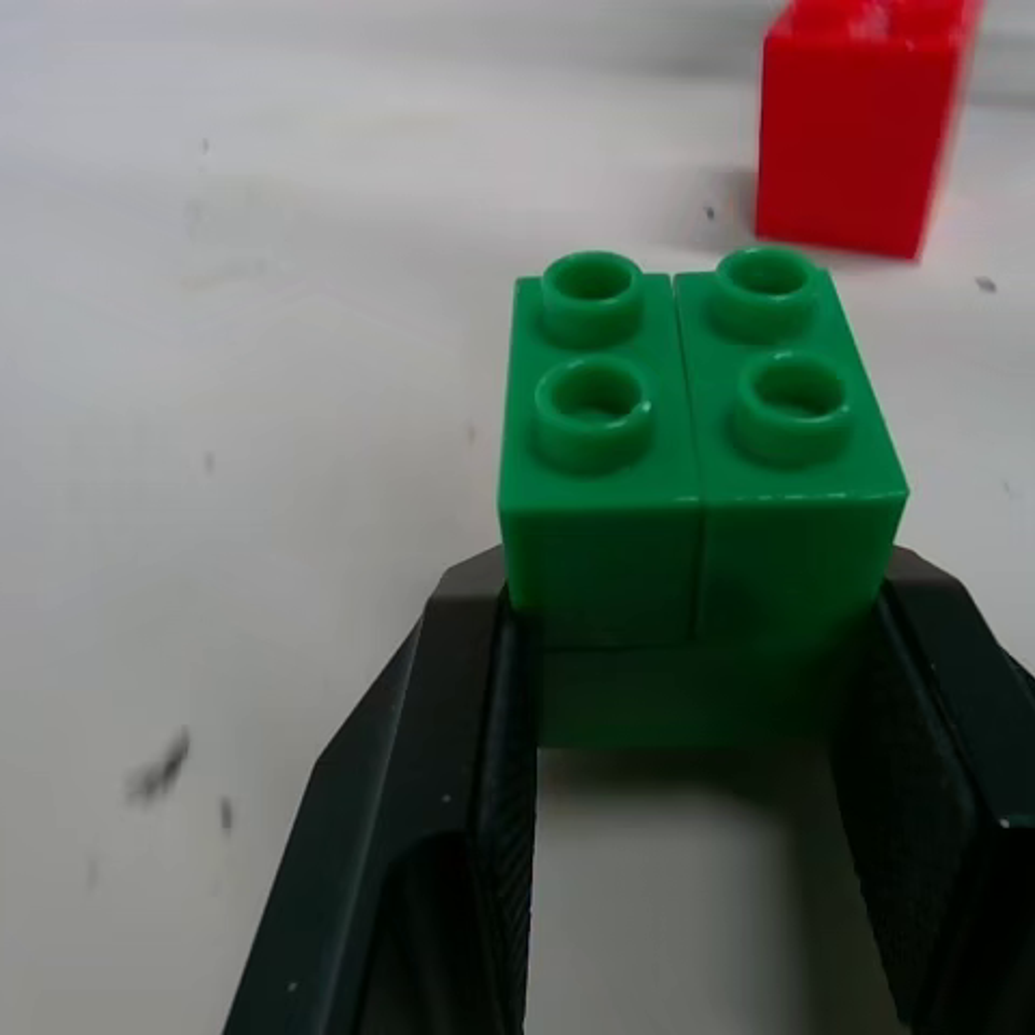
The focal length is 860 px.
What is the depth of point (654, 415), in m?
0.074
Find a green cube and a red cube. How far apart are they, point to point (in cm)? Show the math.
Green cube: pixel (684, 466), depth ≈ 7.2 cm
Red cube: pixel (863, 121), depth ≈ 13.6 cm
Difference in the image plane ≈ 7.0 cm
Depth difference = 13.6 - 7.2 = 6.4 cm
Total distance = √(difference in the image plane² + depth difference²) = √(7.0² + 6.4²) = 9.5 cm
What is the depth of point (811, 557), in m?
0.072
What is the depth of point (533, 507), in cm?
7.0
